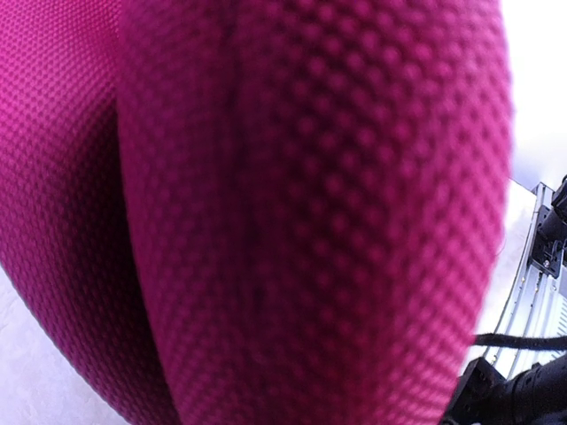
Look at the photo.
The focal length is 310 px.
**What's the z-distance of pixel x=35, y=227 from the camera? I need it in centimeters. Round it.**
approx. 4cm

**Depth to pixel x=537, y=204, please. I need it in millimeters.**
approx. 526mm

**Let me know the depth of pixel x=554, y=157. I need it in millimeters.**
approx. 537mm

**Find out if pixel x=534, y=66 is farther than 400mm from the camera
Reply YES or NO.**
YES

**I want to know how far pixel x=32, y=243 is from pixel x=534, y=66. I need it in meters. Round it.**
approx. 0.80m

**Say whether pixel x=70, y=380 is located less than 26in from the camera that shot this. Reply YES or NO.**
YES

